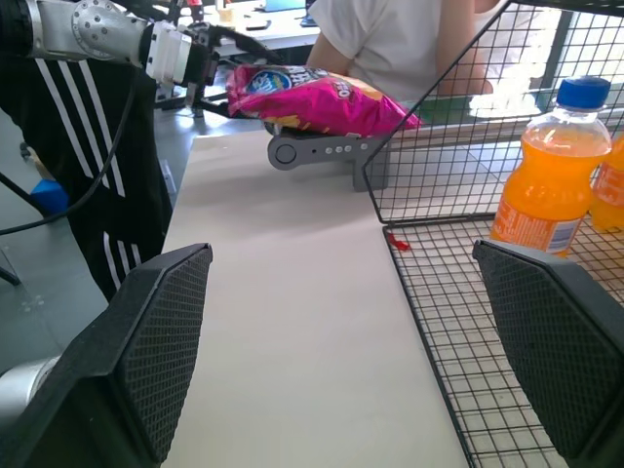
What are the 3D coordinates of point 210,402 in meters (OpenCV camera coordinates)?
(-0.065, 0.111, 0.249)

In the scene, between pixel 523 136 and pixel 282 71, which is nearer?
pixel 523 136

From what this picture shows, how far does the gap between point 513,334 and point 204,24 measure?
0.447 meters

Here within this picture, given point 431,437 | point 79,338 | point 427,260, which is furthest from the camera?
point 427,260

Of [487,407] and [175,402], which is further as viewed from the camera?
[487,407]

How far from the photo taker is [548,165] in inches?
10.84

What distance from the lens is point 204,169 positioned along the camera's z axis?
1.759 feet

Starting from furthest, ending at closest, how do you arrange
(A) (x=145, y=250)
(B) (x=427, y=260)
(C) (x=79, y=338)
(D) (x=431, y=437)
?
(A) (x=145, y=250)
(B) (x=427, y=260)
(D) (x=431, y=437)
(C) (x=79, y=338)

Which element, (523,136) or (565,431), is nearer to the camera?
(565,431)

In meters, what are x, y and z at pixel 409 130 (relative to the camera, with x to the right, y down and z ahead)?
(0.114, -0.117, 0.438)

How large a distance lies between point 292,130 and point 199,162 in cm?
18.6

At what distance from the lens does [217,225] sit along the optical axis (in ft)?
1.373

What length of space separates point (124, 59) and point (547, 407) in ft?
1.566

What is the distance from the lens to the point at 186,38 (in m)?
0.397

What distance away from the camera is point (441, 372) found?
0.258 meters

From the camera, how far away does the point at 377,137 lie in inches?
17.24

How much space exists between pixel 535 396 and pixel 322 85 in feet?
1.247

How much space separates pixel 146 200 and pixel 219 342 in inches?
29.10

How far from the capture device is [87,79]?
0.709 meters

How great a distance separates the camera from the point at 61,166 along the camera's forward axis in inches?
32.88

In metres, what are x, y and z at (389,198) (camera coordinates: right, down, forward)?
(0.092, -0.039, 0.438)

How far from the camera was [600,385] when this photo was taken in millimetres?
60

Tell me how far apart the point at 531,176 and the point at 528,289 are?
9.70 inches
